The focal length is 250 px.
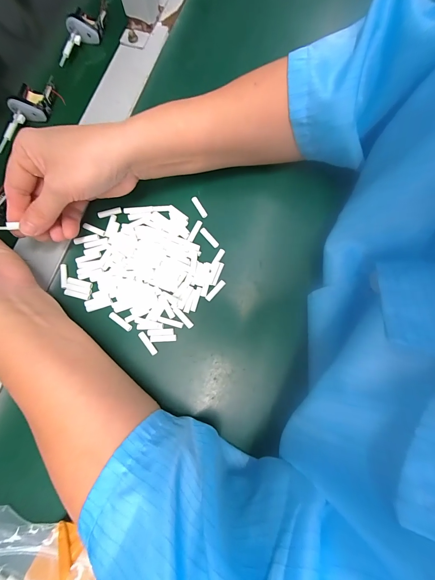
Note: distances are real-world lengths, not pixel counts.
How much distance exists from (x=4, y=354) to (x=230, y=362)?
0.162m

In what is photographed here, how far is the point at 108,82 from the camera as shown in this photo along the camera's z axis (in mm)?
279

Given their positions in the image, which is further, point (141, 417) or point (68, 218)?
point (68, 218)

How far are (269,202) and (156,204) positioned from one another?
0.369 feet

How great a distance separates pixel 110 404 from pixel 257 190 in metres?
0.227

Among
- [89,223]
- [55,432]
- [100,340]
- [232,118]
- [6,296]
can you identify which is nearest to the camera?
[55,432]

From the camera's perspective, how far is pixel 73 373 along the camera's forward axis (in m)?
0.166

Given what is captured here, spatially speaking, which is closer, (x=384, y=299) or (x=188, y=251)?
(x=384, y=299)

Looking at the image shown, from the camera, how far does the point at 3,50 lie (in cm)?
83.7

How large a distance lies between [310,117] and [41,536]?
0.374m

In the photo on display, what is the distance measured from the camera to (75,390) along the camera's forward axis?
160 mm

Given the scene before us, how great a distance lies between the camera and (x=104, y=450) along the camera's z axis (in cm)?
14.8

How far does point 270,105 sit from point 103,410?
25.1 cm

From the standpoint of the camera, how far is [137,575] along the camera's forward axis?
114 millimetres

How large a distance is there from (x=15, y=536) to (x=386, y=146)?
386 mm

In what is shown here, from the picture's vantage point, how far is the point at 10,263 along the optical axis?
190 millimetres

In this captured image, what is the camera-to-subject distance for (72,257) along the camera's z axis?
0.784ft

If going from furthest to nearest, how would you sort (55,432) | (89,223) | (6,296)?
(89,223)
(6,296)
(55,432)

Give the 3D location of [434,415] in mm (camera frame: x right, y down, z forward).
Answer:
(84, 49, 98)

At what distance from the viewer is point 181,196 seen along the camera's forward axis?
0.250 metres

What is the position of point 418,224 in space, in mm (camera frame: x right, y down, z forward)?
(134, -44, 168)

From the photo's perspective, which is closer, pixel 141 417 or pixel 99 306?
pixel 141 417

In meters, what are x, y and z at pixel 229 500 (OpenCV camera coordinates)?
(0.007, 0.123, 0.147)
